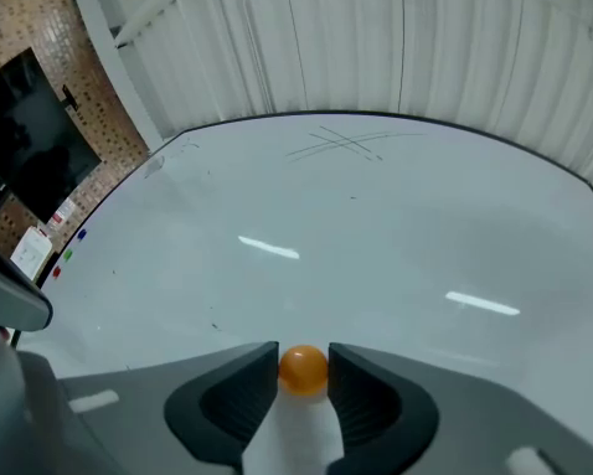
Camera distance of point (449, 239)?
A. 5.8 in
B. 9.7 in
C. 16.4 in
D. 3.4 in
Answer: A.
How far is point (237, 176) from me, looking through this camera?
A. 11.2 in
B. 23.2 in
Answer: A.
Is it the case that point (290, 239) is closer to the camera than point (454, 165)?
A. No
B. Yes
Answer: B.
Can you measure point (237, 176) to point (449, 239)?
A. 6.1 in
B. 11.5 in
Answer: B.
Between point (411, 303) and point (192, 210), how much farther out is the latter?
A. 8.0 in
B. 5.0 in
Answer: B.
